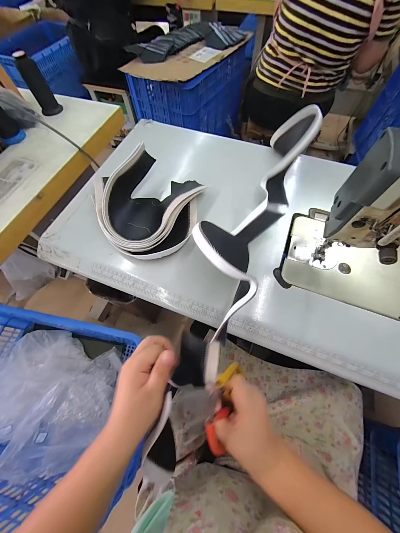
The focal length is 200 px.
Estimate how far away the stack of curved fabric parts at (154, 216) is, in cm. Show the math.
Edges: (96, 175), (189, 238)
Actual size ≈ 24.2 cm
Size in pixels = √((189 − 96)² + (238 − 175)²) = 112 px
Distance = focal length × actual size ÷ size in pixels = 200 × 24.2 ÷ 112 = 43.2 cm
